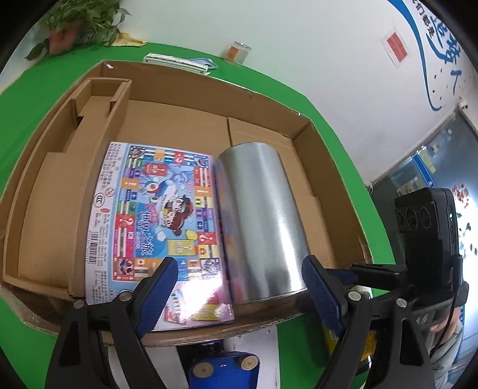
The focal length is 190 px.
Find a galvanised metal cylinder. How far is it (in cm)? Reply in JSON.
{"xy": [256, 224], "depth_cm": 16.7}
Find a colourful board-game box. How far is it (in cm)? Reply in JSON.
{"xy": [152, 227], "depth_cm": 15.2}
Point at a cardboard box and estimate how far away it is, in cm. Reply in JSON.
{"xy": [326, 191], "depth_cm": 31.8}
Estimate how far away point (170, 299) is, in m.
0.131
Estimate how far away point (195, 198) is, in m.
0.188
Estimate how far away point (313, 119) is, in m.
0.676
